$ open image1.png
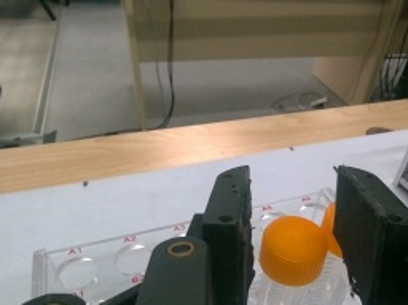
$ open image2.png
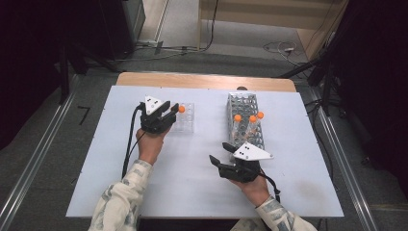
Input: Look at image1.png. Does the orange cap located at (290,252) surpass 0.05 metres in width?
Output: No.
